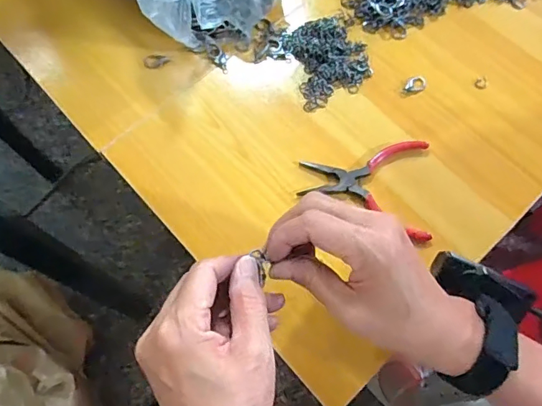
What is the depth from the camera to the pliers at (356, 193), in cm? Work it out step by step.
Edges: (299, 162), (430, 242)
Real span parallel to the image plane ≈ 13.1 cm
Apparent span = √((430 - 299)² + (242 - 162)²) = 153 px
Focal length ≈ 470 px
Distance = focal length · real span / apparent span = 470 · 13.1 / 153 = 40.2 cm
